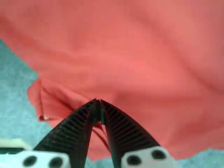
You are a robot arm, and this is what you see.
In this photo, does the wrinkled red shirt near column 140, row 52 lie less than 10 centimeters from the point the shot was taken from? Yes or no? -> no
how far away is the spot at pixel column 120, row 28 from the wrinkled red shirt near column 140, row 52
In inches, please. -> Best guess: 1.0 inches.
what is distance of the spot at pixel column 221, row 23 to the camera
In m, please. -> About 0.113 meters from the camera.
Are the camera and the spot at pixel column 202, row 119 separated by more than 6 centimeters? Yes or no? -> yes
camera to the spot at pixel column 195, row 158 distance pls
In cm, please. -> The camera is 19.2 centimeters from the spot at pixel column 195, row 158.
